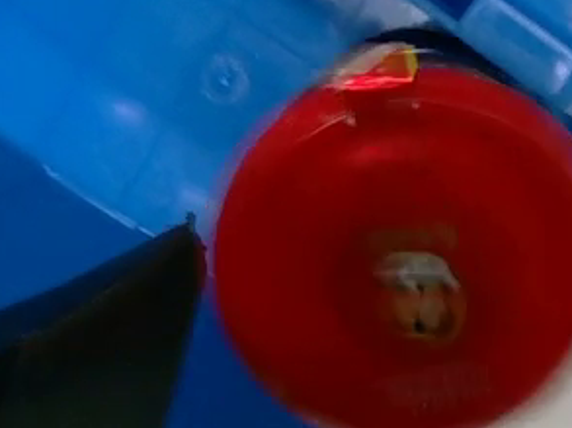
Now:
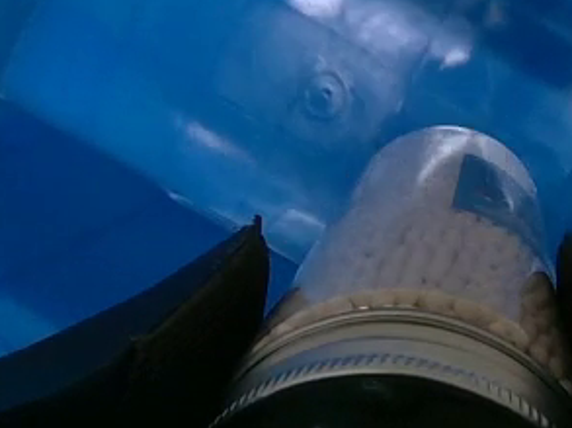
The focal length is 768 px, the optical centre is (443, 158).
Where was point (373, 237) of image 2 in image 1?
moved
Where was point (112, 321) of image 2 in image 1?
on the gripper
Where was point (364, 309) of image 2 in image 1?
moved
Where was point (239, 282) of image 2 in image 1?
on the gripper
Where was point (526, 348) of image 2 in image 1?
on the gripper
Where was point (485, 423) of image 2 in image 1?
on the gripper
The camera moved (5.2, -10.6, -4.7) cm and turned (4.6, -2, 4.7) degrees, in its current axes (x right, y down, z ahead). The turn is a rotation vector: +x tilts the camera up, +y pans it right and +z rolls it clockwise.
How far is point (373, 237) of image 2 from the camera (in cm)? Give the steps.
Same point in image 1: it moved, so can't triangulate
Depth ≈ 12.8 cm
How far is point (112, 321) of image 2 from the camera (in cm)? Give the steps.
Same point in image 1: it moves with the camera, so can't triangulate
Depth ≈ 9.2 cm
